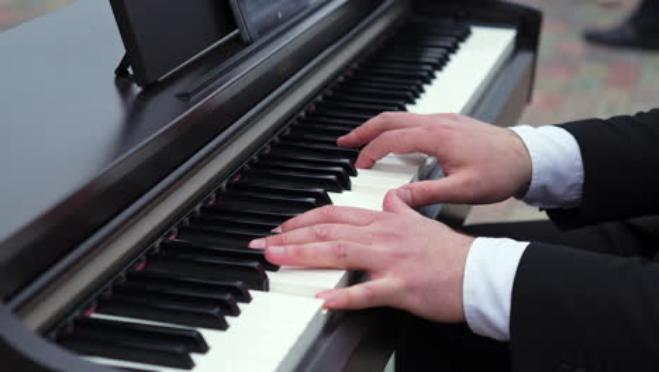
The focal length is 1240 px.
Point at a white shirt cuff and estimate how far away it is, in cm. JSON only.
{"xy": [490, 285], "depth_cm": 93.0}
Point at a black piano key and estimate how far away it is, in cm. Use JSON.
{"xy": [141, 333], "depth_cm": 84.6}
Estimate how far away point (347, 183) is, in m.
1.067
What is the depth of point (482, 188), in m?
1.087
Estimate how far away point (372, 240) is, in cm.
93.8
